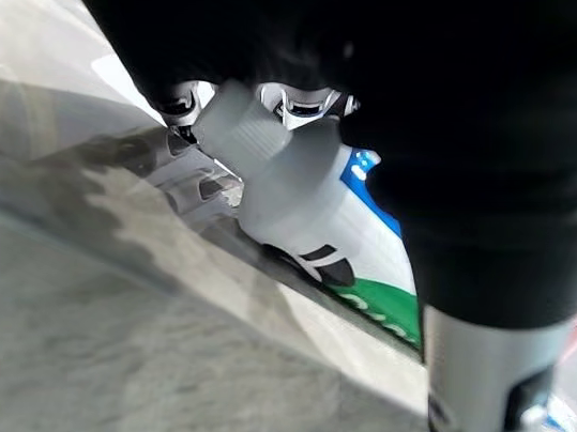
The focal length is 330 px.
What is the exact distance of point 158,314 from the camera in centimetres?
11.0

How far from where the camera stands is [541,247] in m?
0.054

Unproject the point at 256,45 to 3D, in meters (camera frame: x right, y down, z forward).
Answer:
(-0.007, -0.037, 0.075)

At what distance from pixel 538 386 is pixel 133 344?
0.111 meters

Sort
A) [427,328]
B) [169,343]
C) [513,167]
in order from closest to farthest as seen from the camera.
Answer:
1. [513,167]
2. [427,328]
3. [169,343]

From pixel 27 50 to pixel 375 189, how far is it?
171mm

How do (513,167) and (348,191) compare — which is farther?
(348,191)

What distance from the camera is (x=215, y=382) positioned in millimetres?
116

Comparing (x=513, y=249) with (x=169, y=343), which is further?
(x=169, y=343)

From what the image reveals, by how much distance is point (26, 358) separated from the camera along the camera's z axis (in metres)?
0.090

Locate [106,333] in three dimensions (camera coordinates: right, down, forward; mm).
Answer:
(-57, 37, 102)

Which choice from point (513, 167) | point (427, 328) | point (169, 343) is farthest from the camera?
point (169, 343)

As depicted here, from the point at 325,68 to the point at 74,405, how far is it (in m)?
0.110

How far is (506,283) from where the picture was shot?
0.059 metres

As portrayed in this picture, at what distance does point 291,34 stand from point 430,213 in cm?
4.0

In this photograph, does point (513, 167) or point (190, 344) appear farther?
point (190, 344)

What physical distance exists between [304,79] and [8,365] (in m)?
0.111

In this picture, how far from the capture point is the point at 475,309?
0.064 metres

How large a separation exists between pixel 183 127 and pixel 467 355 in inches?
5.06

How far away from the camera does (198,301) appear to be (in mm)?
116

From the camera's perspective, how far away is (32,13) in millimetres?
183

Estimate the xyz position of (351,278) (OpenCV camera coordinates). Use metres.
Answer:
(0.027, 0.027, 0.144)

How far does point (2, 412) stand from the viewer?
0.081 m
